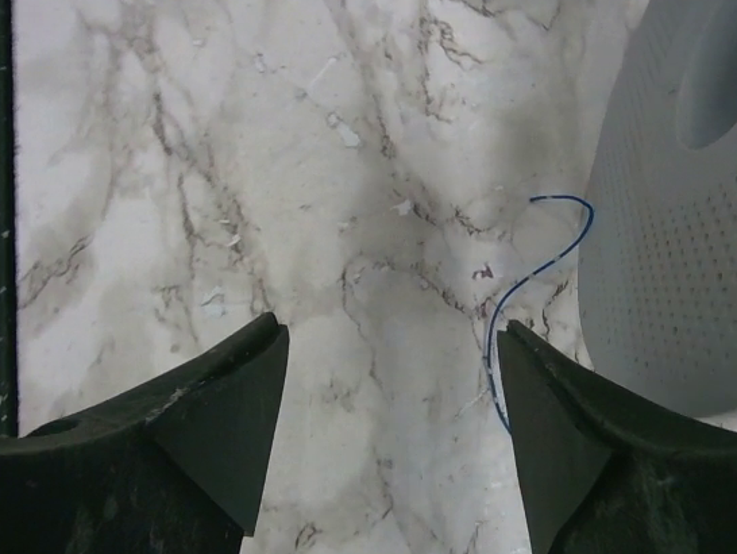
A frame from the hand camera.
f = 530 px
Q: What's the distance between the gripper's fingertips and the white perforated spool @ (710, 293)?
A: 8.0 centimetres in a straight line.
